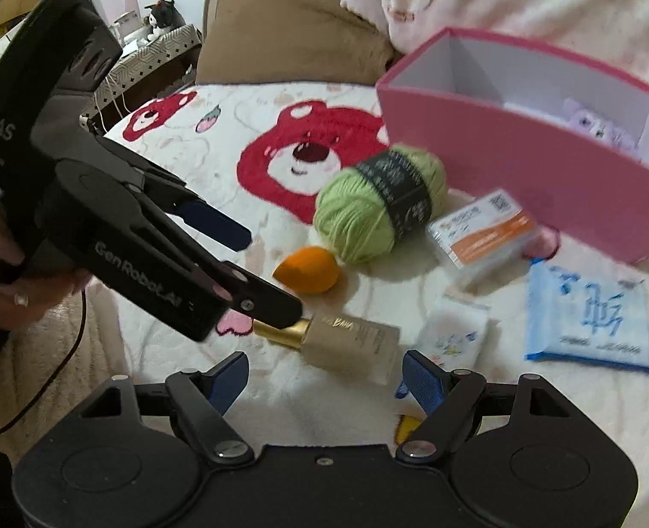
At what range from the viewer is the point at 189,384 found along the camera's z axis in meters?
0.080

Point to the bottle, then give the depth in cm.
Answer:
(353, 343), 19.9 cm

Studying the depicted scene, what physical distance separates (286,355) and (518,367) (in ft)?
0.568

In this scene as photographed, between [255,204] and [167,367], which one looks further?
[255,204]

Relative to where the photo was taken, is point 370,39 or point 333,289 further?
point 370,39

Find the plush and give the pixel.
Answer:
(597, 123)

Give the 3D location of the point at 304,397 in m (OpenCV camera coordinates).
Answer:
(-0.014, 0.095, 0.212)

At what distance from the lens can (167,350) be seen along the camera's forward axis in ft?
0.872

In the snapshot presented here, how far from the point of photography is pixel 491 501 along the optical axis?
0.037 m

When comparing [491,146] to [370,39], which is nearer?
[491,146]

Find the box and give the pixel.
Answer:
[520, 169]

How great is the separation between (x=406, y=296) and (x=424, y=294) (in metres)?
0.015

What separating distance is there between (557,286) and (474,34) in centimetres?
32.1

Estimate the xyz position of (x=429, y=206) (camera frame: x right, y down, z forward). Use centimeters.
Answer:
(8.6, -4.8, 25.0)

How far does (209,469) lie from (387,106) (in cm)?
28.8

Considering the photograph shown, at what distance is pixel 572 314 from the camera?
176 millimetres

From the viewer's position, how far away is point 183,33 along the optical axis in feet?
3.617

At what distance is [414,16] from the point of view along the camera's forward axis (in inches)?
13.32

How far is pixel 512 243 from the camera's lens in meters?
0.218

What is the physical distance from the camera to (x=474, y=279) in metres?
0.229
